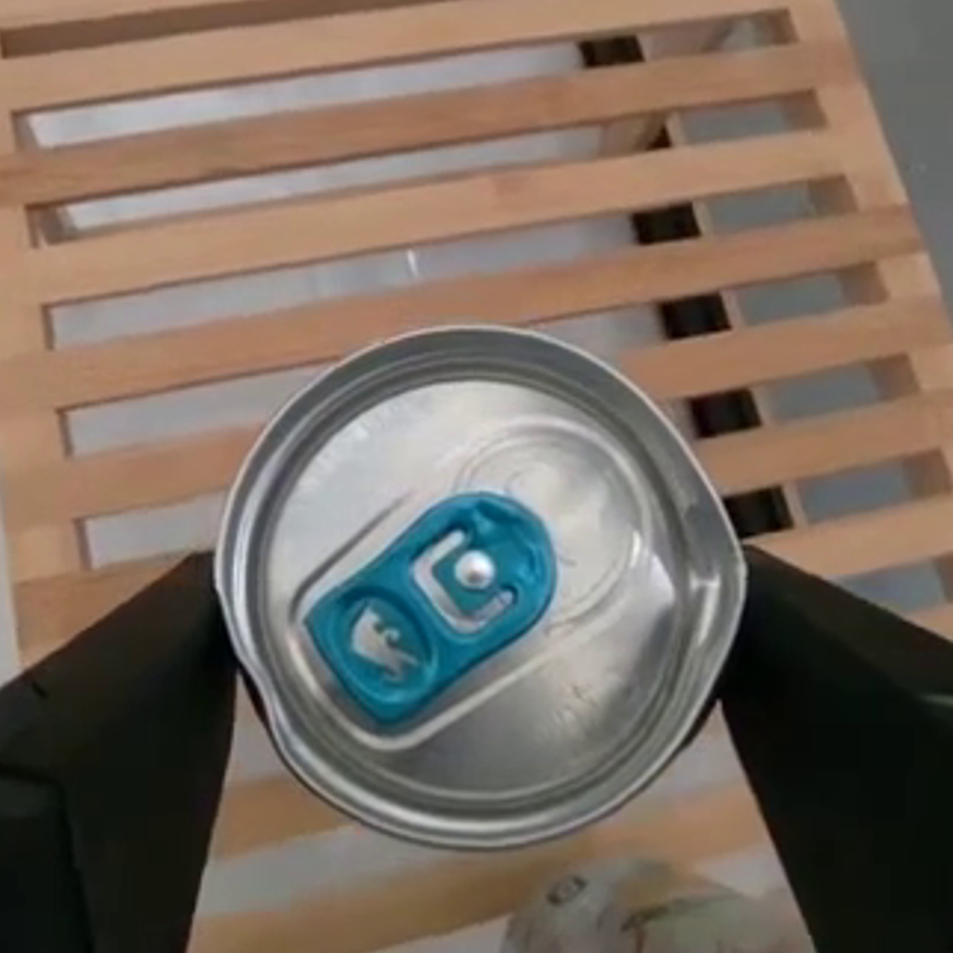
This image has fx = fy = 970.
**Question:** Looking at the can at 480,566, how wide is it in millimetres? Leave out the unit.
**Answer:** 50

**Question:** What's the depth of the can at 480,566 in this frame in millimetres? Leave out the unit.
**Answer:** 94

